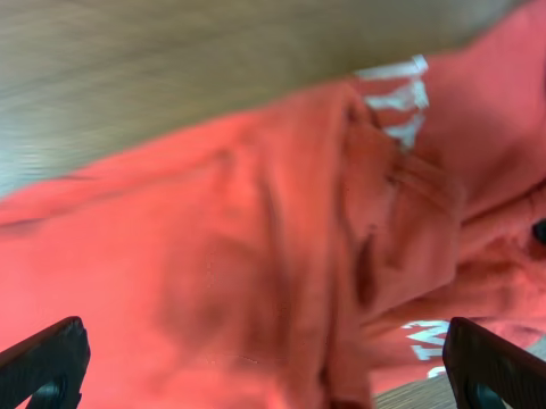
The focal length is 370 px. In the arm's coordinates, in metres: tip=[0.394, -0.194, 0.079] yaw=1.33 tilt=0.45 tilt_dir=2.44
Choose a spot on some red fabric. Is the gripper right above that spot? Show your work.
Red fabric: pixel (266, 251)
Where the gripper would land: (229, 264)
Offset right in the image ≈ 0.018 m
Offset up in the image ≈ 0.006 m
Image right, in the arm's axes = (cos(yaw), sin(yaw)) = (cos(1.33), sin(1.33)) = (0.238, 0.971)
Image up, in the arm's axes = (-sin(yaw), cos(yaw)) = (-0.971, 0.238)
Move = offset right * image right + offset up * image up = 0.018 * (0.238, 0.971) + 0.006 * (-0.971, 0.238) = (-0.002, 0.019) m
Target = tip + move = (0.394, -0.194) + (-0.002, 0.019) = (0.392, -0.175) m
Distance to move = sqrt((-0.002)^2 + 0.019^2) = 0.019 m
Lined up (within 0.02 m)? 0.019 < 0.02, so yes
